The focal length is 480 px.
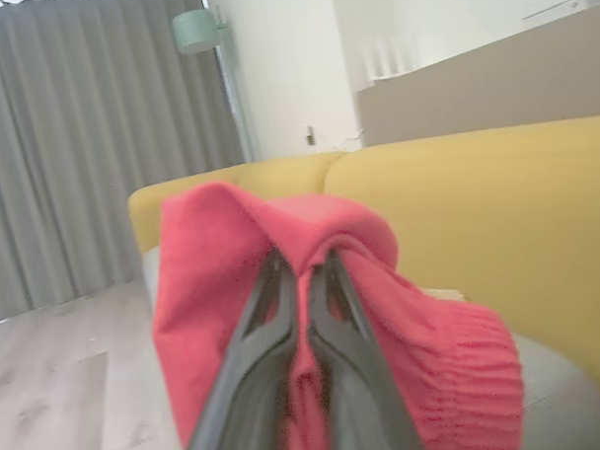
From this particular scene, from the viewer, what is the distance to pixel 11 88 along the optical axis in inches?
126.63

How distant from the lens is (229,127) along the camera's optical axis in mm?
3759

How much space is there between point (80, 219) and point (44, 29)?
1336 millimetres

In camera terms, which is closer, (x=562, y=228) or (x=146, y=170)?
(x=562, y=228)

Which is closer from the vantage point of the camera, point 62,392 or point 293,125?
point 62,392

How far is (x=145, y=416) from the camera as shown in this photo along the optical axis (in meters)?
1.550

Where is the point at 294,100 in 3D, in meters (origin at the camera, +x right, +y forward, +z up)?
(-0.028, 2.516, 0.653)

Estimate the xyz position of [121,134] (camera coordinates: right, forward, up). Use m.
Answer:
(-1.292, 3.488, 0.657)

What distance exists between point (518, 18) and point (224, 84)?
2639 millimetres

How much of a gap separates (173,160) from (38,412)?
222.7 cm

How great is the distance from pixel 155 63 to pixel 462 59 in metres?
2.768

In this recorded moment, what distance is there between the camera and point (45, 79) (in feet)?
10.785

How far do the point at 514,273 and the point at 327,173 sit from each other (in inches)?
35.02

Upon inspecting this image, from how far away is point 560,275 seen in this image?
790 mm

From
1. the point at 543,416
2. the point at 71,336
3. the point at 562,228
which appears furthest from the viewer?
the point at 71,336

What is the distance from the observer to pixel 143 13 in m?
3.473

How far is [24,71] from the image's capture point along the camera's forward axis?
3.238 m

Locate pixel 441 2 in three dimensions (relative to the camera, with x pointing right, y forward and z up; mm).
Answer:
(510, 1718, 802)

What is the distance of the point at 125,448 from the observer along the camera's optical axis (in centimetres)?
139.2

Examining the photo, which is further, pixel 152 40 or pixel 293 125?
pixel 152 40

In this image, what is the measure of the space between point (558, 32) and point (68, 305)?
3234mm

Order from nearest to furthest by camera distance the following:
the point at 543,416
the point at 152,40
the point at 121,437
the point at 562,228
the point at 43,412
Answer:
1. the point at 543,416
2. the point at 562,228
3. the point at 121,437
4. the point at 43,412
5. the point at 152,40

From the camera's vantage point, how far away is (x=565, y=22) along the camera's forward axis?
1009mm
